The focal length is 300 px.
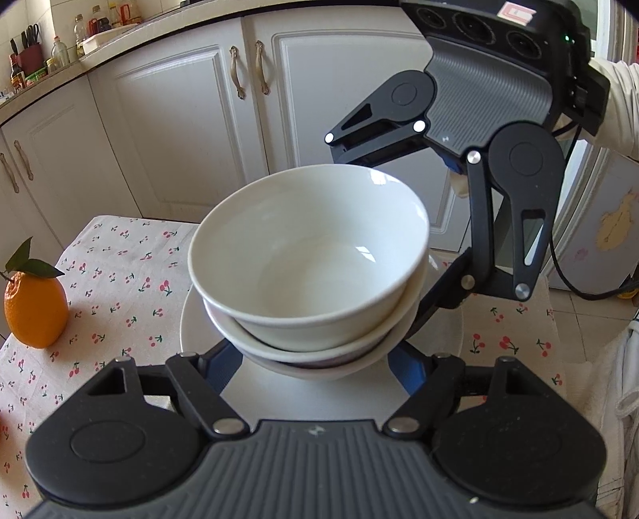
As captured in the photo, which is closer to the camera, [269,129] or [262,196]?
[262,196]

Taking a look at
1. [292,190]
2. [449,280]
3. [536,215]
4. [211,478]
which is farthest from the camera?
[292,190]

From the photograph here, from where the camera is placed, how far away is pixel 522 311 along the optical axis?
0.217 meters

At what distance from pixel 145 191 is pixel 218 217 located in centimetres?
110.5

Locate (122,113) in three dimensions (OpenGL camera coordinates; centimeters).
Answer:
(-65.1, 52.0, -74.2)

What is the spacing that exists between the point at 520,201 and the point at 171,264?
11.91 inches

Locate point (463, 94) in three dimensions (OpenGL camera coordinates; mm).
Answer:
(82, 98, -131)

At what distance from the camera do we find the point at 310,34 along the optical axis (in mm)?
505

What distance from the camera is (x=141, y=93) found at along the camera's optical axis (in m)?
0.675

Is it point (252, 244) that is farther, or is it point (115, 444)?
point (252, 244)

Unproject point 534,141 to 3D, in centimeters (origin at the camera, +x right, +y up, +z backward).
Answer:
(10.6, 6.2, -10.6)

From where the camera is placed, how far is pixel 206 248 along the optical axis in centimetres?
12.9

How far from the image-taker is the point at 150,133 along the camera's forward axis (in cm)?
78.9

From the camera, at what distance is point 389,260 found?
147 mm

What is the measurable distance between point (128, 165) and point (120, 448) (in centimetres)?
118.2

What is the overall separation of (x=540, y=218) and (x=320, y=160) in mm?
709

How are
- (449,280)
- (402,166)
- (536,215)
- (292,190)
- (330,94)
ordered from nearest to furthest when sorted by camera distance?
(536,215) < (449,280) < (292,190) < (330,94) < (402,166)

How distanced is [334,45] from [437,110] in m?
0.543

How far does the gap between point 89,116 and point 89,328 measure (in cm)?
94.4

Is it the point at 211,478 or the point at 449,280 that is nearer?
the point at 211,478

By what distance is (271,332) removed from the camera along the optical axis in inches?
3.71

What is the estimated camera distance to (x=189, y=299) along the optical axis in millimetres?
191

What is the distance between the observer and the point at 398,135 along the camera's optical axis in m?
0.161
